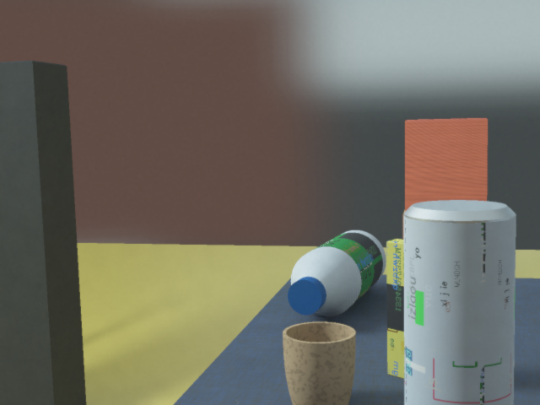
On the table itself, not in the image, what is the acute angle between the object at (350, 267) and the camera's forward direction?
22 deg

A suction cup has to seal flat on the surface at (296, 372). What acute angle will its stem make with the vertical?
85 deg

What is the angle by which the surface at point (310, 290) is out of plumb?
0 deg

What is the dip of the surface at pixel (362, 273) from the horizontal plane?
79 deg

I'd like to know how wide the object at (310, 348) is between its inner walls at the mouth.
1.6 inches

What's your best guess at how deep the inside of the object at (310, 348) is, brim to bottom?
1.6 inches

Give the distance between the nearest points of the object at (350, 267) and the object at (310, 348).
4.8 inches

